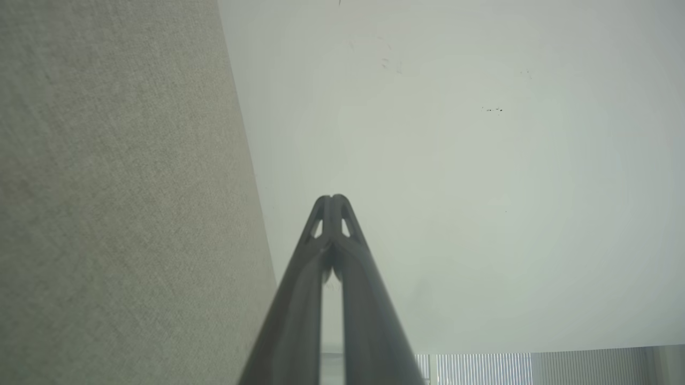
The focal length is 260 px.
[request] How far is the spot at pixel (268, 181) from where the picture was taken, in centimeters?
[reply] 68.3 cm
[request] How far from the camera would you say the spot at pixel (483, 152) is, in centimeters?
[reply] 65.2 cm
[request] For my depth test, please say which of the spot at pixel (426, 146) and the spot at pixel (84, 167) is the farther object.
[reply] the spot at pixel (426, 146)
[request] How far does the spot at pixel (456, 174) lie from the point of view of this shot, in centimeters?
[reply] 68.7 cm
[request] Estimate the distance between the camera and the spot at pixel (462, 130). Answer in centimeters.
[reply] 61.8 cm
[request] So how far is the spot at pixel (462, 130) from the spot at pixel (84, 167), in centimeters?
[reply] 65.5 cm
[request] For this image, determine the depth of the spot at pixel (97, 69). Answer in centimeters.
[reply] 14.6 cm
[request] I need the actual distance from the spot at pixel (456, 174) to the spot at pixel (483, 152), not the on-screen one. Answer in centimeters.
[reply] 8.4 cm
